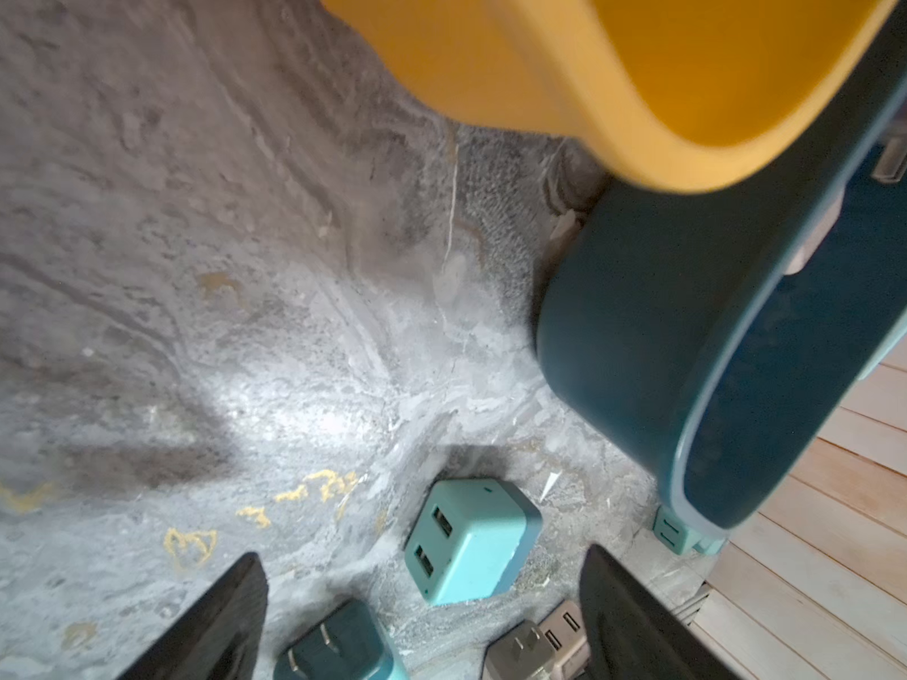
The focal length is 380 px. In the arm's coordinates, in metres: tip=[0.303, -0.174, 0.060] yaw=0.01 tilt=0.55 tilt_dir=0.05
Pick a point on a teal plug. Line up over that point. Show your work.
Teal plug: at (479, 522)
Going straight down, the gripper lands at: (354, 455)
Offset right in the picture ≈ 0.037 m
Offset up in the picture ≈ -0.029 m
Picture right, in the arm's axes = (cos(yaw), sin(yaw)) = (cos(0.01), sin(0.01)) = (1.000, 0.010)
Picture up, in the arm's axes = (-sin(yaw), cos(yaw)) = (-0.010, 1.000)
Move = offset right × picture right + offset up × picture up = 0.037 × (1.000, 0.010) + (-0.029) × (-0.010, 1.000) = (0.037, -0.029) m
New position = tip + move = (0.303, -0.174) + (0.037, -0.029) = (0.340, -0.203) m
Distance to move = √(0.037² + (-0.029)²) = 0.047 m
Lined up before the move (within 0.02 m)? 0.047 ≥ 0.02, so no
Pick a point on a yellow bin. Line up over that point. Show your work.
Yellow bin: at (687, 86)
Going straight down, the gripper lands at: (354, 455)
Offset right in the picture ≈ 0.058 m
Offset up in the picture ≈ 0.097 m
Picture right, in the arm's axes = (cos(yaw), sin(yaw)) = (cos(0.01), sin(0.01)) = (1.000, 0.010)
Picture up, in the arm's axes = (-sin(yaw), cos(yaw)) = (-0.010, 1.000)
Move = offset right × picture right + offset up × picture up = 0.058 × (1.000, 0.010) + 0.097 × (-0.010, 1.000) = (0.057, 0.098) m
New position = tip + move = (0.303, -0.174) + (0.057, 0.098) = (0.360, -0.076) m
Distance to move = √(0.057² + 0.098²) = 0.113 m
Lined up before the move (within 0.02 m)? 0.113 ≥ 0.02, so no
